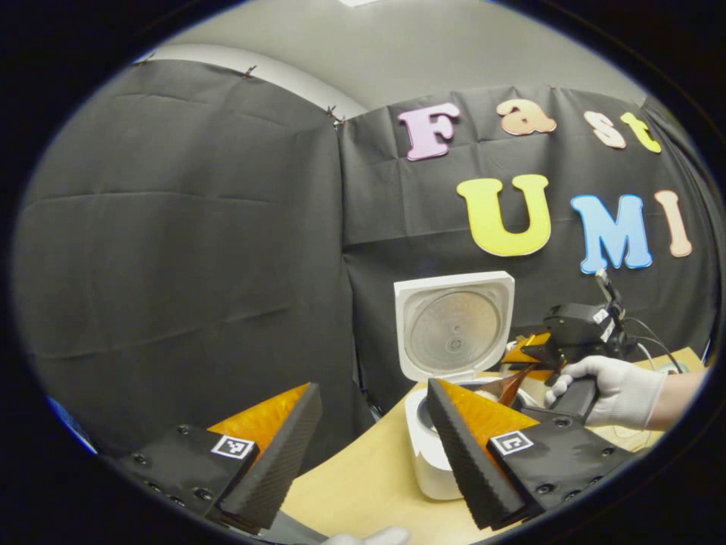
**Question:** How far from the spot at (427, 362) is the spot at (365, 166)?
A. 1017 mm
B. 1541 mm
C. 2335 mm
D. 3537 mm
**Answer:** A

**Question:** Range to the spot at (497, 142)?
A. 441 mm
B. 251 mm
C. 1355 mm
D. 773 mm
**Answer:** D

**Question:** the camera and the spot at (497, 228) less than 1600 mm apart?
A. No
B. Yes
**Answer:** B

